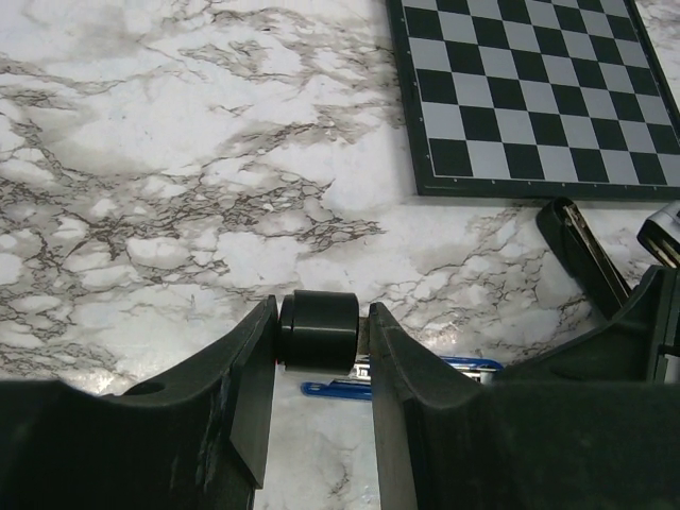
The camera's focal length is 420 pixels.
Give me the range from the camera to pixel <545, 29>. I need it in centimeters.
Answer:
~42.3 cm
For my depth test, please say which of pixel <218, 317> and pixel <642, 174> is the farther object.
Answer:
pixel <642, 174>
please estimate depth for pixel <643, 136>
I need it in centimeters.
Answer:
~40.9 cm
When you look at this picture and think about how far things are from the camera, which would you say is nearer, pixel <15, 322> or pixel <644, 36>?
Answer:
pixel <15, 322>
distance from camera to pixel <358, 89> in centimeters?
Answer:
~36.6 cm
